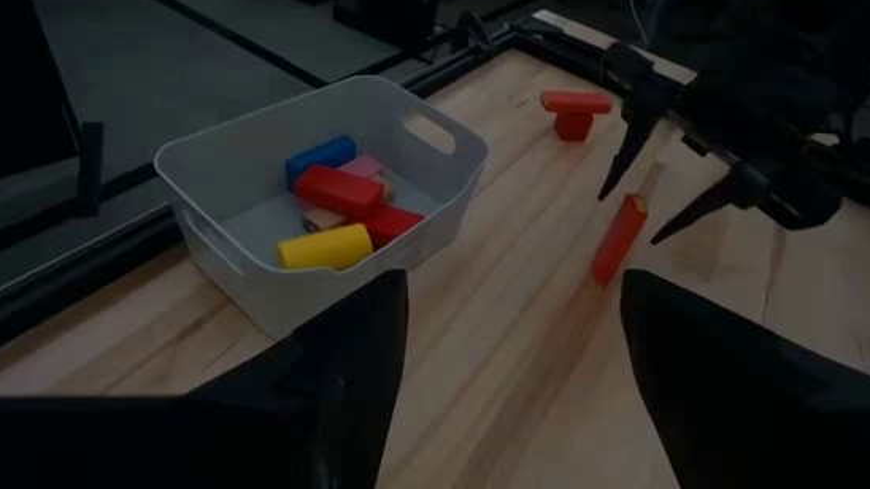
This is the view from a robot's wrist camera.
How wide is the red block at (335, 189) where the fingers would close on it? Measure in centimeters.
3.2
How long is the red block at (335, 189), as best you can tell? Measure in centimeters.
6.5
